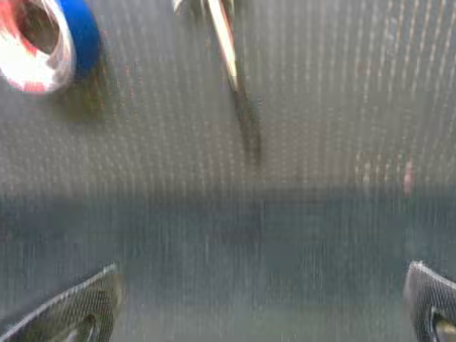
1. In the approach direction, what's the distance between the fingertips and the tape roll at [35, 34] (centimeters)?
Estimated 27 cm.
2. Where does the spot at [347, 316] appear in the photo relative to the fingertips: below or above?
In the photo, the spot at [347, 316] is below the fingertips.
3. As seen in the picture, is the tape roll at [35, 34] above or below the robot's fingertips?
In the picture, the tape roll at [35, 34] is above the robot's fingertips.
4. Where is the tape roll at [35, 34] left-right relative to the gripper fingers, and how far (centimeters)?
Roughly 24 cm left.
